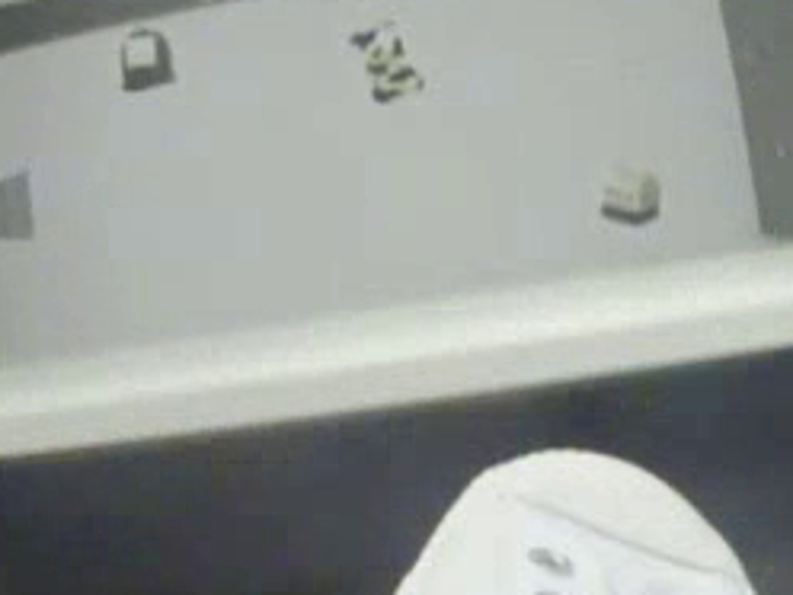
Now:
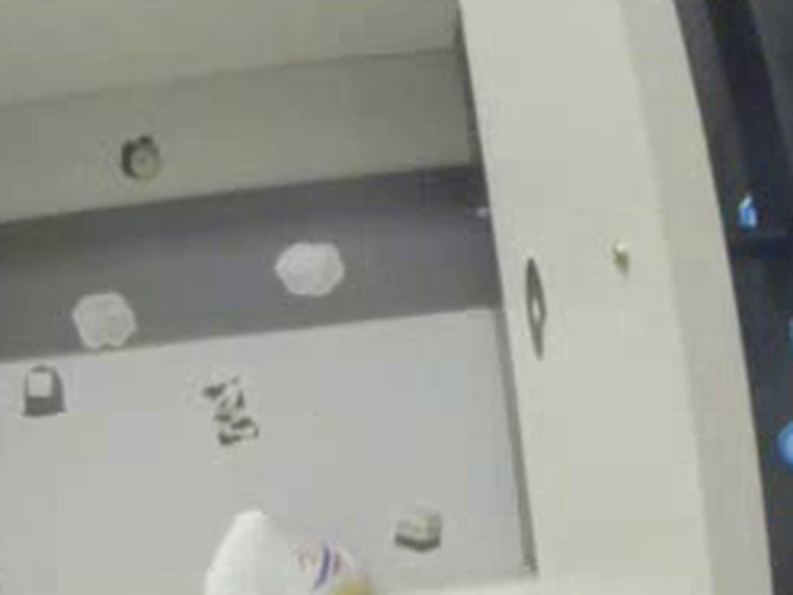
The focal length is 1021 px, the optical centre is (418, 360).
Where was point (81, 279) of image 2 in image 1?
out of view
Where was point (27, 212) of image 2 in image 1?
out of view
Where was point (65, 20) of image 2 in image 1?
out of view
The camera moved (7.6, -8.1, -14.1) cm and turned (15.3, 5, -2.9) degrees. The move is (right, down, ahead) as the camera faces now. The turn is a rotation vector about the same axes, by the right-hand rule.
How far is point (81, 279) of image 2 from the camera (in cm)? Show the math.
In image 1: out of view, so can't triangulate
Depth by eye ≈ 76.5 cm
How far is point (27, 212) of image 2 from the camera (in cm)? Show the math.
In image 1: out of view, so can't triangulate
Depth by eye ≈ 76.9 cm
